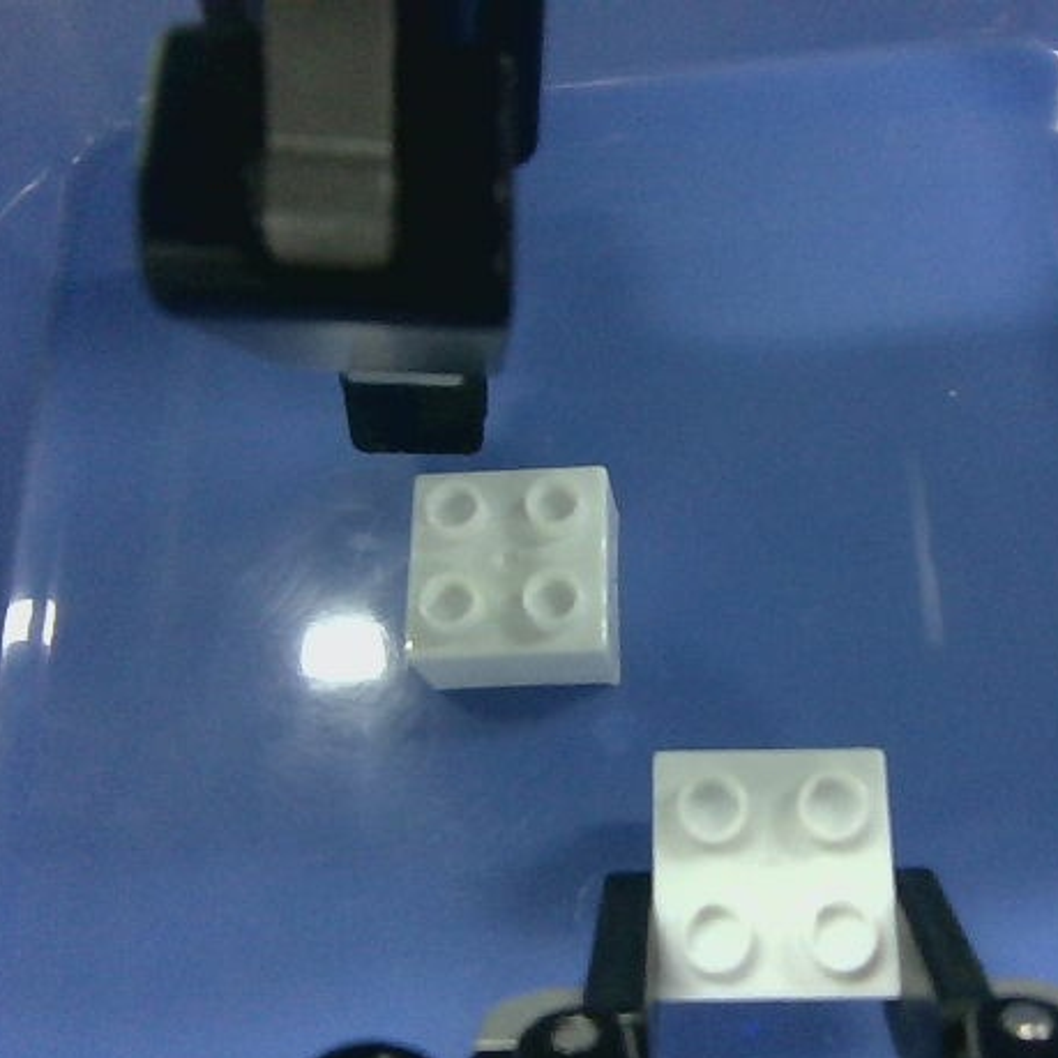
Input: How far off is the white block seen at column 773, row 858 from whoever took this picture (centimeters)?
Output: Looking through the camera, the white block seen at column 773, row 858 is about 14.0 centimeters away.
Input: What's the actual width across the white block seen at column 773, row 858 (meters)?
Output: The width across the white block seen at column 773, row 858 works out to 0.031 meters.
